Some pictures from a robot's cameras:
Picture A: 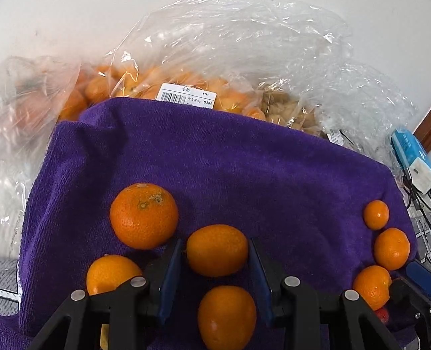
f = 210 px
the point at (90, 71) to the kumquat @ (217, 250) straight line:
22.6 cm.
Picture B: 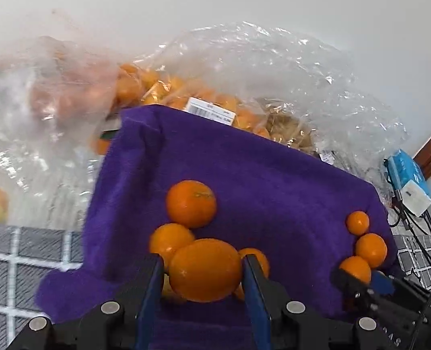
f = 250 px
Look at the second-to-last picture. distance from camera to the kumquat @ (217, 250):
10.2 cm.
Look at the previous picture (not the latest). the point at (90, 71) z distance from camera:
17.8 cm.
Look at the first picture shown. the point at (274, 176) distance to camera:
18.1 cm.
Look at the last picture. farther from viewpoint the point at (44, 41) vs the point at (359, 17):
The point at (359, 17).
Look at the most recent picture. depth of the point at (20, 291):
11.8 cm.
